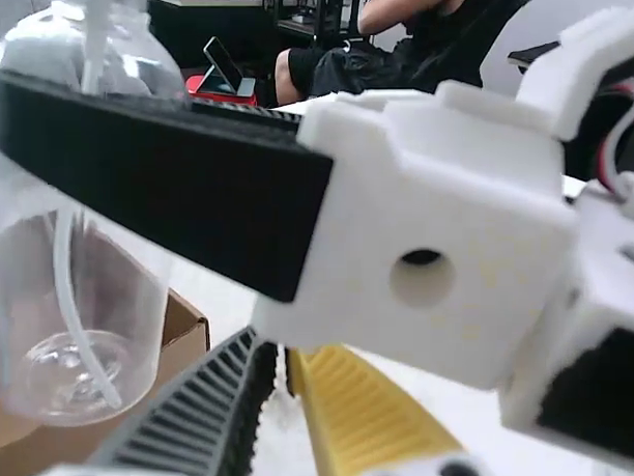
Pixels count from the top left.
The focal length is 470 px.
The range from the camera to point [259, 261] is 8cm.
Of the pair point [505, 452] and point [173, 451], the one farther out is point [505, 452].
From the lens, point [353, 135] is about 8cm away.
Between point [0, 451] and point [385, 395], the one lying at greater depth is point [0, 451].
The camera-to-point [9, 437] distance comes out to 23cm.
